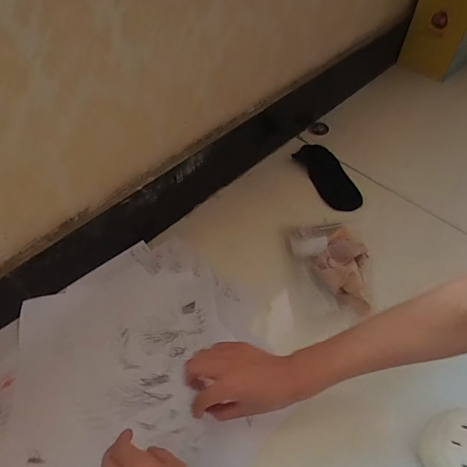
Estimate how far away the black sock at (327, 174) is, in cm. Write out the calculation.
Edge pixels: (304, 145), (352, 211)
Actual span: about 16.7 cm
Apparent span = sqrt((352 - 304)^2 + (211 - 145)^2) = 82 px
Focal length: about 380 px
Depth = focal length * actual span / apparent span = 380 * 16.7 / 82 = 77.4 cm
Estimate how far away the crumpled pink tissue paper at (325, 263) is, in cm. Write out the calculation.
Edge pixels: (291, 231), (370, 310)
Actual span: about 18.2 cm
Apparent span = sqrt((370 - 291)^2 + (310 - 231)^2) = 112 px
Depth = focal length * actual span / apparent span = 380 * 18.2 / 112 = 61.8 cm
